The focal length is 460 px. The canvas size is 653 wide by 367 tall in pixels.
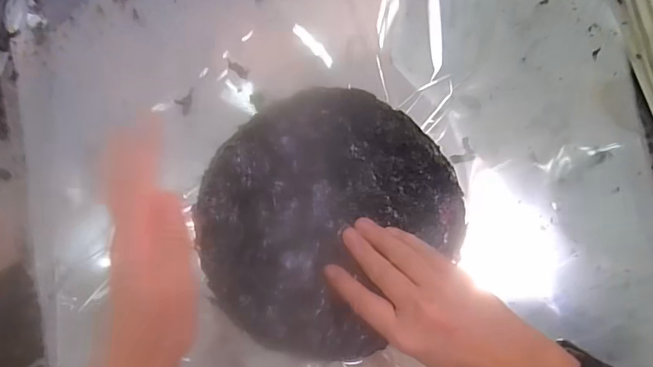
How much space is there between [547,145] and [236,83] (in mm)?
298

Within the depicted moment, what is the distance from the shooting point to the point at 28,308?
0.406 m

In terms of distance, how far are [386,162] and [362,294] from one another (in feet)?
0.337

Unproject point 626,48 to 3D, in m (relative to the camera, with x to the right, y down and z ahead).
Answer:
(0.297, -0.131, 0.466)

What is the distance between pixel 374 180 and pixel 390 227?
0.126 ft

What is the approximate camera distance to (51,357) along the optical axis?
39.9 cm

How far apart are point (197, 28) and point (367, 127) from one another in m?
0.222

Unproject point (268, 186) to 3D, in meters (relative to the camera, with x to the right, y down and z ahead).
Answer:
(-0.045, 0.004, 0.368)

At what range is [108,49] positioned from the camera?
471 mm

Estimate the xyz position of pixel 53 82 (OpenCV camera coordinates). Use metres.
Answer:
(-0.259, -0.094, 0.462)

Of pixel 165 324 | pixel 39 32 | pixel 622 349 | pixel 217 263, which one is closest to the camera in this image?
pixel 165 324

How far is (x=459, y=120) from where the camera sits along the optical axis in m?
0.442

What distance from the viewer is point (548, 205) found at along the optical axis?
17.01 inches

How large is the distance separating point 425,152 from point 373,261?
0.092 metres

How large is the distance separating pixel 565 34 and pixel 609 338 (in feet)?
0.969

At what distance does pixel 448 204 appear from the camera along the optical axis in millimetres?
349

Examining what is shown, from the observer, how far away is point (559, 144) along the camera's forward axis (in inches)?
17.47

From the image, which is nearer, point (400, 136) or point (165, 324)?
point (165, 324)

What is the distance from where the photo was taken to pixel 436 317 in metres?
0.296

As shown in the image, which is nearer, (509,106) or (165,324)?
(165,324)

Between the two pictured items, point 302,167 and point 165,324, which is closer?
point 165,324

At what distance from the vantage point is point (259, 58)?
455 mm

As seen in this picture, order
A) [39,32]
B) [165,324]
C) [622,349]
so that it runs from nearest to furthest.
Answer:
[165,324] → [622,349] → [39,32]
